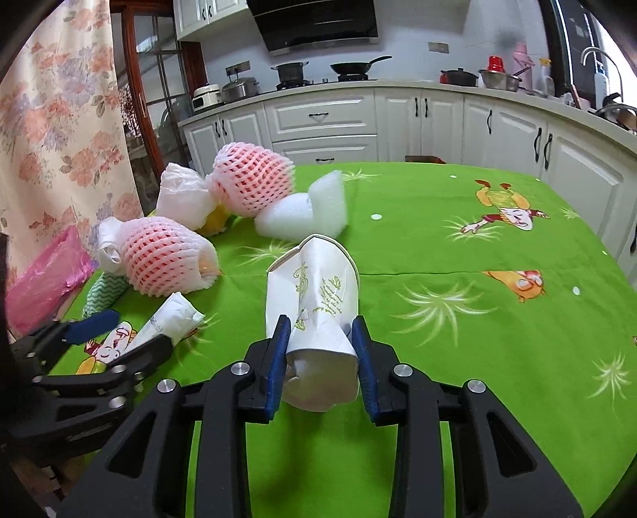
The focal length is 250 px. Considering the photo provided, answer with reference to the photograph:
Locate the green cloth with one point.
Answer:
(478, 299)

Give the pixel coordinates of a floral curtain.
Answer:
(60,120)

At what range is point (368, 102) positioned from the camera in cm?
128.0

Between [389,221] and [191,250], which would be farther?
[389,221]

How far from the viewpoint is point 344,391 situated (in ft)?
0.327

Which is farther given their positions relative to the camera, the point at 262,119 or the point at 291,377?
the point at 262,119

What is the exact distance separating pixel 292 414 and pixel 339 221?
0.178 m

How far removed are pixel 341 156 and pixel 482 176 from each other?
136.1cm

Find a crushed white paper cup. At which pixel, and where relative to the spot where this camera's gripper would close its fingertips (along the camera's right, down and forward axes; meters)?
(315, 295), offset (-0.003, -0.021, -0.014)

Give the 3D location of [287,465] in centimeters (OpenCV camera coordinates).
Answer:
(-1.7, 10.8, 9.8)

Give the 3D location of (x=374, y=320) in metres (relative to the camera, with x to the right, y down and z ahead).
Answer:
(0.038, 0.039, 0.165)

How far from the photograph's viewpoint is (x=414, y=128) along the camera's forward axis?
1.318 meters

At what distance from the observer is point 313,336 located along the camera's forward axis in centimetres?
9.7

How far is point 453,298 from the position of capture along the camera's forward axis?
167 millimetres

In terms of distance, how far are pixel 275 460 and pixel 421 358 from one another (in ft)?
0.351

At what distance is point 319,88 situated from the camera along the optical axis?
4.140 ft

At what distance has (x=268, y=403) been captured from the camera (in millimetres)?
64

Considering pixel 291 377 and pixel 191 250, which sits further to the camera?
pixel 191 250

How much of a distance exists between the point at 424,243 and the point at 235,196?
19.7 cm

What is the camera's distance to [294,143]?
1.555 metres
